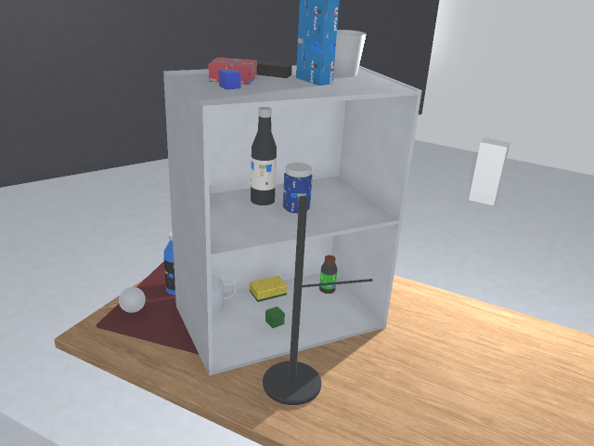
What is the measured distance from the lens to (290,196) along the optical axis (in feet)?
4.32

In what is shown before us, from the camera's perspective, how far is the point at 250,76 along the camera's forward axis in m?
1.16

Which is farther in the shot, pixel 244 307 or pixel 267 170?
pixel 244 307

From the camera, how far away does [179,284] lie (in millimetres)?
1431

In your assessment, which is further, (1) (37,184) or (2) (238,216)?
(1) (37,184)

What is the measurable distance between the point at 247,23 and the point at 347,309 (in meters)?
4.01

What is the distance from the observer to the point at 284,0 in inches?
200.32

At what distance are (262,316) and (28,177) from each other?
141.13 inches

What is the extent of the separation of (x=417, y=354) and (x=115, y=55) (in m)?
3.84

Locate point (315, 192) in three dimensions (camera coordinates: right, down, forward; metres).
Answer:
(0.047, -0.078, 1.452)

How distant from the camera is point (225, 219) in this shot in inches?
50.75

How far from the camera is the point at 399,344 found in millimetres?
1421

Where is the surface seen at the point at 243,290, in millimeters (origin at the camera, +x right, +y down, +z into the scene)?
(-150, 189, 1583)

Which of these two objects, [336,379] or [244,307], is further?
[244,307]

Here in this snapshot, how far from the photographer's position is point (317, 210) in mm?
1358

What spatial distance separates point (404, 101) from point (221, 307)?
27.48 inches

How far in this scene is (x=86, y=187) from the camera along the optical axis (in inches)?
172.78
